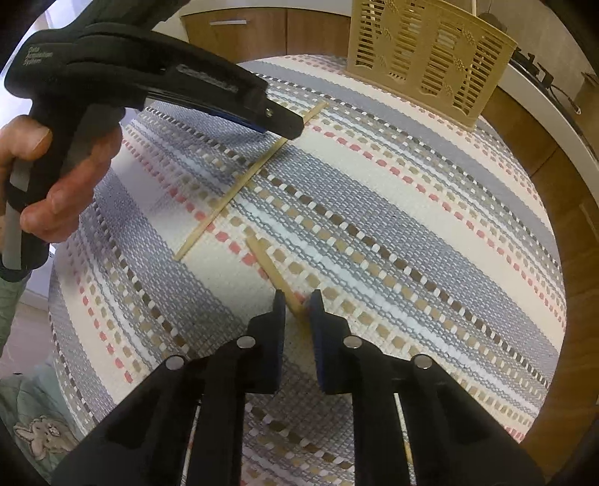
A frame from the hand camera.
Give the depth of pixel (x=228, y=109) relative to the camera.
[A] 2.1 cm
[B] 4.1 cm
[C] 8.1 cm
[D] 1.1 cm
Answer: C
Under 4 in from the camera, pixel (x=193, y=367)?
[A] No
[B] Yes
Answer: B
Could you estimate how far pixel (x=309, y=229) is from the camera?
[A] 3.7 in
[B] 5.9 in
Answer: B
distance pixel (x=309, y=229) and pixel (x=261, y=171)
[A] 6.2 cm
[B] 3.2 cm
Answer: A
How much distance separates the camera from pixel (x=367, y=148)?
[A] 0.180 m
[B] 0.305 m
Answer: A
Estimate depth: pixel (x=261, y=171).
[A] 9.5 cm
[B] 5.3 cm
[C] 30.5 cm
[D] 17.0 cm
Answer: D
